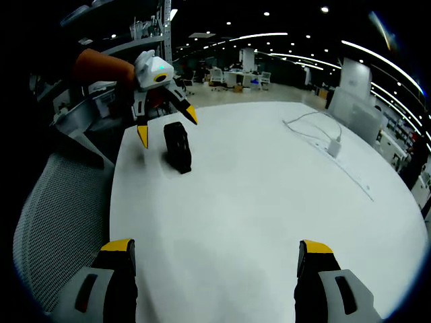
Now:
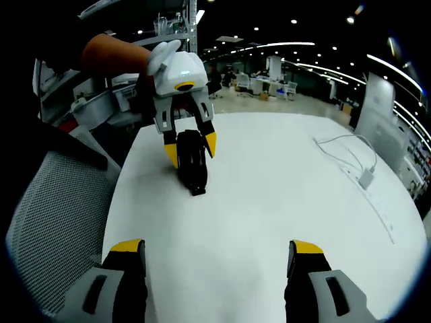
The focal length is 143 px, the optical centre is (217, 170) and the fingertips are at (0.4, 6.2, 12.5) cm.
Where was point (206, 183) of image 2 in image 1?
[191, 163]
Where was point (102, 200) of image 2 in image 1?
[101, 197]
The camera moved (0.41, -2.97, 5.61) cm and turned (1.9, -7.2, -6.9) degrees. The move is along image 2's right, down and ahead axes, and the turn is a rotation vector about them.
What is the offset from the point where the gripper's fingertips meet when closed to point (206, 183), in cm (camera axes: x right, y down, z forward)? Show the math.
In image 1: (191, 163)
Lens distortion: small
With the camera's turn undone = (191, 163) rotated by (-1.9, 7.2, 6.9) degrees = (210, 166)
Shift in y = 166 − 183 = -17 px
Pixels from centre = 166 − 170 = -4 px
Depth = (focal length × move down − pixels from centre × move ahead) / shift = (143 × (-2.97) − (-4) × 5.61) / (-17) = (-424.71 − (-22.44)) / (-17) = -402.27 / (-17) = 23.7 cm
Right of the camera = (x − centre x) × depth / focal length = (206 − 217) × 23.7 / 143 = -1.8 cm
Down from the camera = (y − centre y) × depth / focal length = (183 − 170) × 23.7 / 143 = 2.2 cm
From the fingertips = (right, down, depth) − fingertips = (-1.8, 2.2, 23.7) − (0.4, 6.2, 12.5) = (-2.2, -4.0, 11.2) cm
Would closing now pinch that exact spot? no
